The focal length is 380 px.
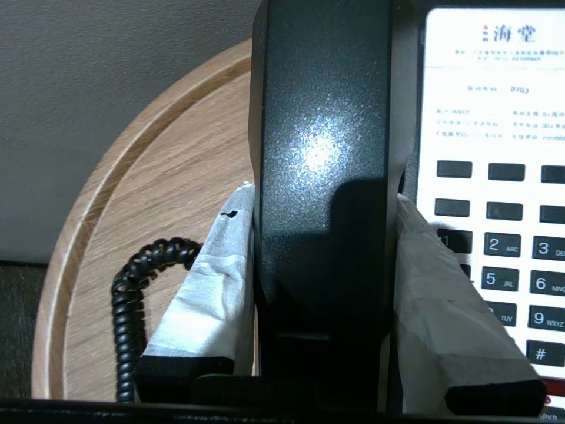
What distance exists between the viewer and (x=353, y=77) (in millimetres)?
107

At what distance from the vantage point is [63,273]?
0.762 feet

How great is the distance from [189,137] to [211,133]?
0.58 inches

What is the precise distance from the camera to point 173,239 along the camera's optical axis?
0.725ft

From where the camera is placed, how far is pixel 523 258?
16.1 centimetres

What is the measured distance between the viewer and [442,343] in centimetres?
7.8

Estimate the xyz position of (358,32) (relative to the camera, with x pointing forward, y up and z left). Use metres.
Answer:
(0.107, 0.051, -0.022)

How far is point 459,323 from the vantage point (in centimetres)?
8.3

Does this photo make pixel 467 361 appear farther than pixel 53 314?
No

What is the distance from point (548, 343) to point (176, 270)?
0.192 metres

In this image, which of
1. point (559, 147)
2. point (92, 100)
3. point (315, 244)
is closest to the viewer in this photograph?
point (315, 244)

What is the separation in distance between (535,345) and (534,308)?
0.016 metres

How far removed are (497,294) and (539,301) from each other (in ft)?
0.056

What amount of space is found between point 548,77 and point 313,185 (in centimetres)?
13.2

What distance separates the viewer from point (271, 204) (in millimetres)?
111

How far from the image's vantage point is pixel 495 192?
0.164m

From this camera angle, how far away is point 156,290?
228 mm

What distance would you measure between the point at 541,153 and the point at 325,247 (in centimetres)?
12.0

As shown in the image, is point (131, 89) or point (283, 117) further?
point (131, 89)

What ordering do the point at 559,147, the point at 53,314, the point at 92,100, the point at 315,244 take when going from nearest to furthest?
the point at 315,244 < the point at 559,147 < the point at 53,314 < the point at 92,100

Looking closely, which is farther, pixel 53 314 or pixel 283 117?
pixel 53 314

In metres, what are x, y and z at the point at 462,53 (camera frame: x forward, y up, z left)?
(0.171, 0.071, -0.081)

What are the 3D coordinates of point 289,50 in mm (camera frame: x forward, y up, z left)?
(114, 48, -2)
